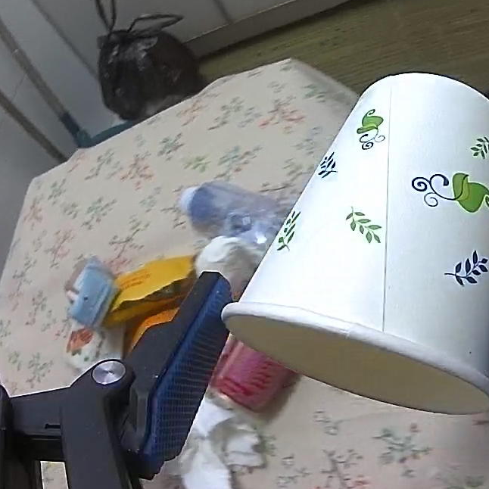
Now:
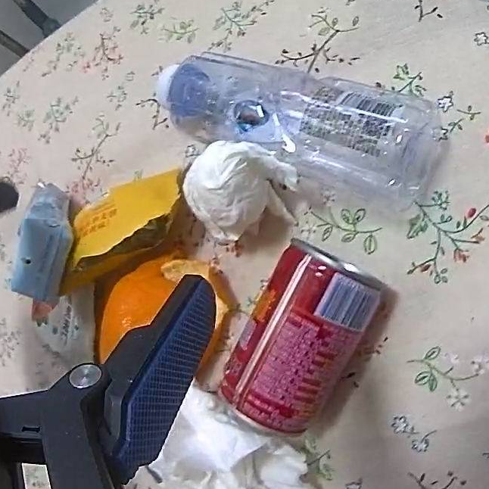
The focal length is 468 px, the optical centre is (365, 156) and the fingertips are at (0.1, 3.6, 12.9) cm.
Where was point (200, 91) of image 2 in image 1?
[209, 207]
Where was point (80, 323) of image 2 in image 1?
[110, 351]
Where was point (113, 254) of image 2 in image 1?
[145, 302]
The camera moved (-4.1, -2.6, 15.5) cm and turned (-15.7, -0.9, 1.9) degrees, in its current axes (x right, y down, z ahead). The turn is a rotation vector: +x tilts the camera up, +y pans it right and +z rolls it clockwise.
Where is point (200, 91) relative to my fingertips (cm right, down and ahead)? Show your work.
Same point in image 1: (209, 207)
Lens distortion: too large to triangulate
Depth by eye ≈ 25.0 cm
Right of the camera ≈ -9.3 cm
Down from the camera ≈ -3.6 cm
From the fingertips = (right, down, depth) − fingertips = (-9.3, -3.6, 25.0) − (0.1, 3.6, 12.9) = (-9.4, -7.2, 12.1) cm
Between the fingers? no
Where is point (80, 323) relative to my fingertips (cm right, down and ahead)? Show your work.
Same point in image 1: (110, 351)
Lens distortion: too large to triangulate
Depth by eye ≈ 26.2 cm
Right of the camera ≈ -19.5 cm
Down from the camera ≈ 11.4 cm
From the fingertips = (right, down, depth) − fingertips = (-19.5, 11.4, 26.2) − (0.1, 3.6, 12.9) = (-19.6, 7.8, 13.3) cm
Between the fingers? no
